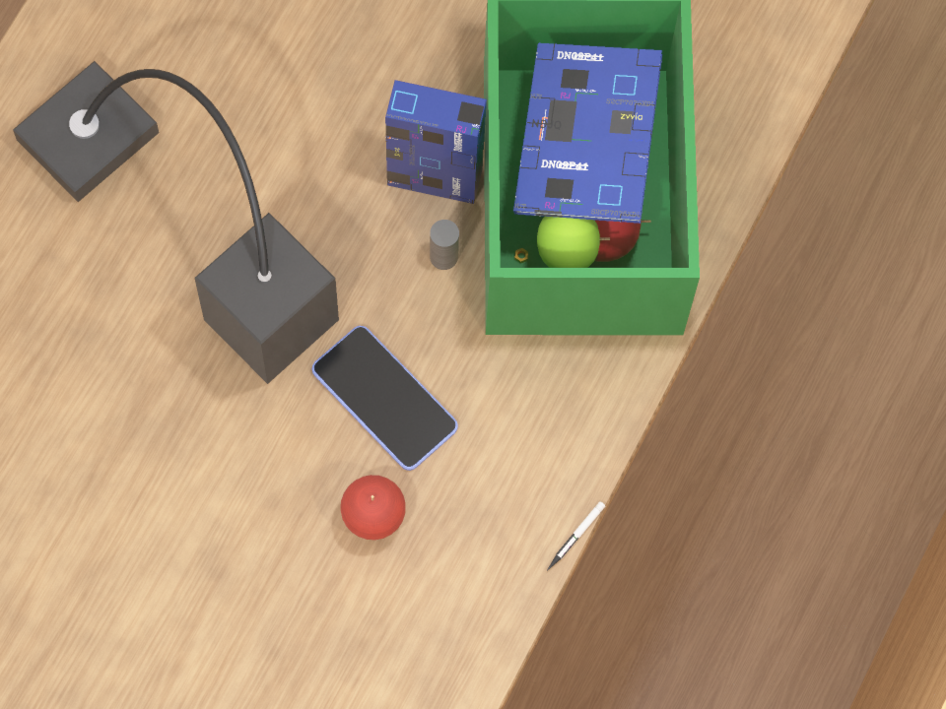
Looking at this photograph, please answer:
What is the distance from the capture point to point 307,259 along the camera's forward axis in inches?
105.00

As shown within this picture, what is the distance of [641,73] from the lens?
272.1 cm

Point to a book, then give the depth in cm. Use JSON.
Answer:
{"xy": [588, 133], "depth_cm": 270.7}

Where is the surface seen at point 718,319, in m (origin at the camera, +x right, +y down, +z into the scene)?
(0.338, -0.048, 3.786)

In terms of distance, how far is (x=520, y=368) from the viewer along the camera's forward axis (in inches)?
109.13

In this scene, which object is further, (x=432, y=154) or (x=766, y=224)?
(x=766, y=224)

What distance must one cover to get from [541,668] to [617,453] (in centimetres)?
93.8

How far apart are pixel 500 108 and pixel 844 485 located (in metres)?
1.069

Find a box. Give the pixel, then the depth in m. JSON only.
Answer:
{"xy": [435, 141], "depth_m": 2.692}

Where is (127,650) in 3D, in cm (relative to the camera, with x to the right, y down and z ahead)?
(-33.5, 28.7, 267.3)

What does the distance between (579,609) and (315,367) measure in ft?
3.273

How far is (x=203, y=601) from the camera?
2690 mm

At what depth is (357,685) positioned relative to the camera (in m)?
2.667

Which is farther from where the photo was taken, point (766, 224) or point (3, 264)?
point (766, 224)

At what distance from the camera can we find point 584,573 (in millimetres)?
3670

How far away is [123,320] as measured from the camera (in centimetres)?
278.0

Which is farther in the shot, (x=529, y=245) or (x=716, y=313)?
(x=716, y=313)

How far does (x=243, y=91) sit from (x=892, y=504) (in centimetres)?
125.9

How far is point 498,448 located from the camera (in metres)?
2.745
